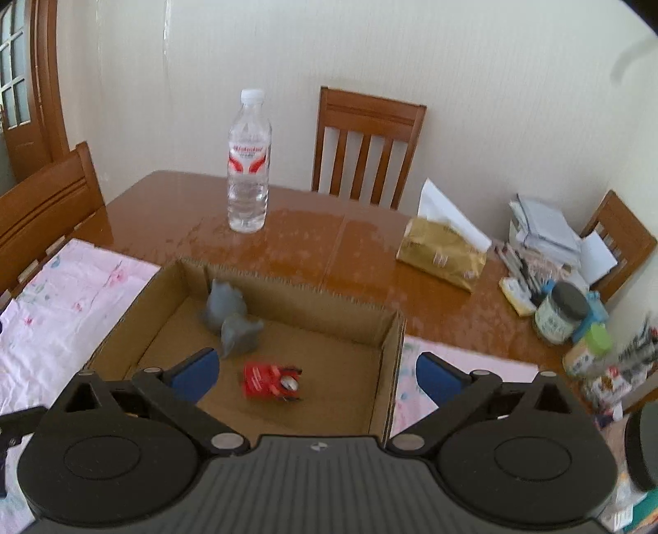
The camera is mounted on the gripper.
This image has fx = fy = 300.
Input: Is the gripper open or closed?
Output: It is open.
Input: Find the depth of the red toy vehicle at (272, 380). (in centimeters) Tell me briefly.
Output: Looks like 23.8cm.
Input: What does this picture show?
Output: A gripper faces a wooden dining table with an open cardboard box holding a red toy and a blue-grey object, alongside a water bottle, a gold tissue pack and assorted jars and papers.
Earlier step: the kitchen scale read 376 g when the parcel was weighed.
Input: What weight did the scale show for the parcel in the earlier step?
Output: The scale showed 376 g.
